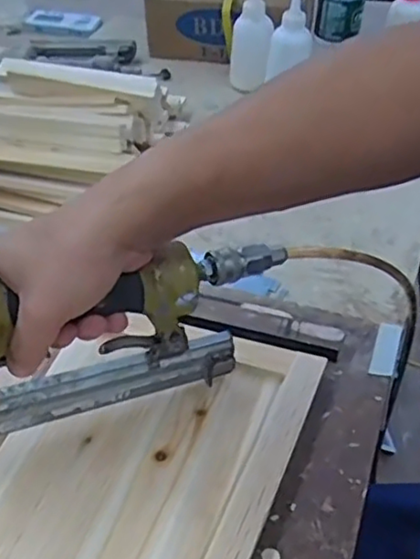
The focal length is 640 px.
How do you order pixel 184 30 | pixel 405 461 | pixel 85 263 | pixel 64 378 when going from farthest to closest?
pixel 405 461 > pixel 184 30 > pixel 64 378 > pixel 85 263

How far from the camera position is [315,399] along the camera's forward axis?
1.707ft

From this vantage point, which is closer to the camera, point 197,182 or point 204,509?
point 197,182

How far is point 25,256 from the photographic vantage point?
1.226 feet

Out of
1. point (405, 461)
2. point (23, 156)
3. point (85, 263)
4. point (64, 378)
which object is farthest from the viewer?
point (405, 461)

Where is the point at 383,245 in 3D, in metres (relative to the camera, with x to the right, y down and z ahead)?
(0.181, -0.034, 0.674)

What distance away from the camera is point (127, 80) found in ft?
2.507

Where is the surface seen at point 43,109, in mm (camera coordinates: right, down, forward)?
(-185, -187, 723)

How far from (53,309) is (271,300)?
0.283 meters

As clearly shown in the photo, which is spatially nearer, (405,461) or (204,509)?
(204,509)

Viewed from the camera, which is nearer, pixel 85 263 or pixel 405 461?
pixel 85 263

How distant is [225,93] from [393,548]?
0.662 meters

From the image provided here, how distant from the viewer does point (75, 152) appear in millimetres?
679

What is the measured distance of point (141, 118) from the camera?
0.719m

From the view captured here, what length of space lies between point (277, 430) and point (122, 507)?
0.422 ft

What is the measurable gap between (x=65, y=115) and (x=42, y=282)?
37.4cm

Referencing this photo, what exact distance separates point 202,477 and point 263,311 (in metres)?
0.183

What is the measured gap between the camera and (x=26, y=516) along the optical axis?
1.416 feet

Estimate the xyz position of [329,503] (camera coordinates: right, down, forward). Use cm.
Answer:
(8.6, 16.2, 45.0)

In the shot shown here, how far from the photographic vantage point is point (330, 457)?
1.580ft

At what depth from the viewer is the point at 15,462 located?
458 mm

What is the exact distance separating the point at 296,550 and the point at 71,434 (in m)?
0.187

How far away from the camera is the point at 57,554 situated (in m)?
0.412
